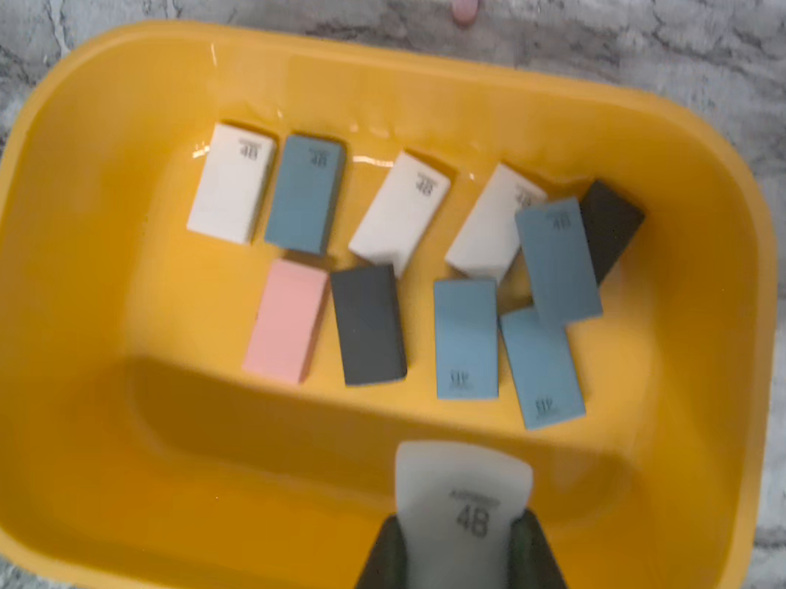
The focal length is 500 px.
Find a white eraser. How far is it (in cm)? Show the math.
Position in the image: (397, 219)
Edge pixels: (373, 262), (427, 165)
Size in pixels = √((427 - 373)² + (262 - 165)²) = 111 px
Actual size ≈ 4.4 cm
Depth = focal length × actual size / size in pixels = 500 × 4.4 / 111 = 19.8 cm
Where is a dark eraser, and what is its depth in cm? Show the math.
Position in the image: (362, 287)
Edge pixels: (361, 267), (376, 383)
Size in pixels = √((376 - 361)² + (383 - 267)²) = 117 px
Actual size ≈ 4.4 cm
Depth = focal length × actual size / size in pixels = 500 × 4.4 / 117 = 18.8 cm
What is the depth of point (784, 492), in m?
0.201
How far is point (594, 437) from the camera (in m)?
0.204
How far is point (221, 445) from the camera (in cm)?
20.7
